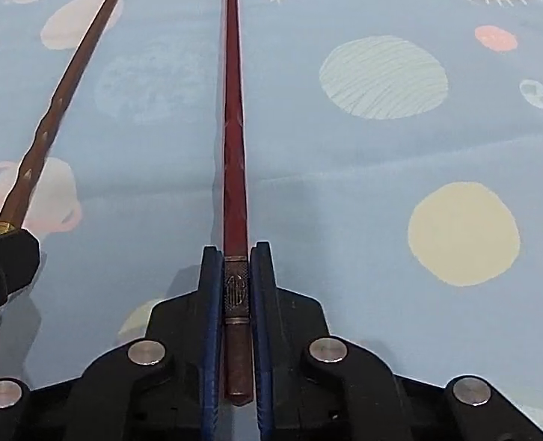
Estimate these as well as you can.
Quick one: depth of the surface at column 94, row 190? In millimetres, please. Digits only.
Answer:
152
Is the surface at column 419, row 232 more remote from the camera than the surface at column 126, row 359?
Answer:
yes
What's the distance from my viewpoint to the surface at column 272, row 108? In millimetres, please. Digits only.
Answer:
163
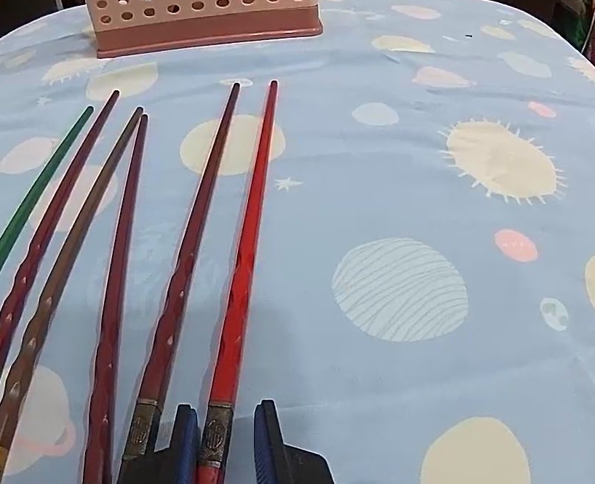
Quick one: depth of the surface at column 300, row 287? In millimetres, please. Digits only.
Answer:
158
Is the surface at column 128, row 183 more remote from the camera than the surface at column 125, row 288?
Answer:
yes
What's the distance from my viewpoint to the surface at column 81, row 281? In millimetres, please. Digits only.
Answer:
160
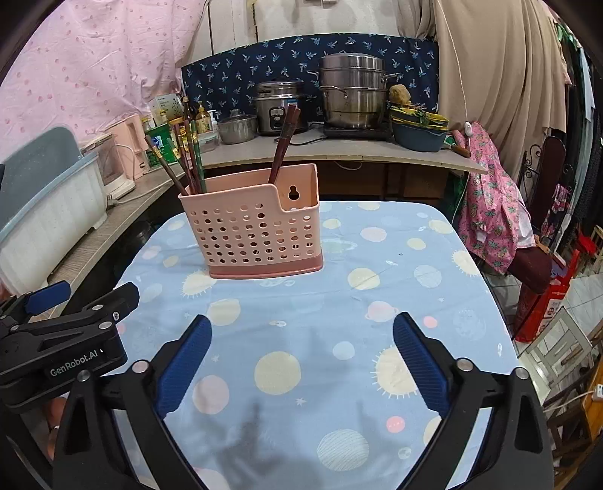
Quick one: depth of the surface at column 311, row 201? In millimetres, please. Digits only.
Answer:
343
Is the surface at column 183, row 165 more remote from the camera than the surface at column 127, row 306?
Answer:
yes
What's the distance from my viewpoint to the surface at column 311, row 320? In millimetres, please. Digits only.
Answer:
285
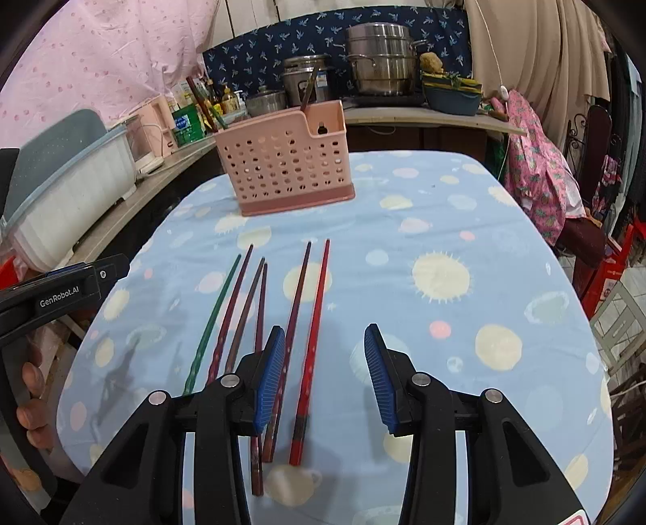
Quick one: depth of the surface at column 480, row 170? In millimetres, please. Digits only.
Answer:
394
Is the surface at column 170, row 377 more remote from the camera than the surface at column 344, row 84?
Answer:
no
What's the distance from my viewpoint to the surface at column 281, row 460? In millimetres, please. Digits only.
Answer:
140
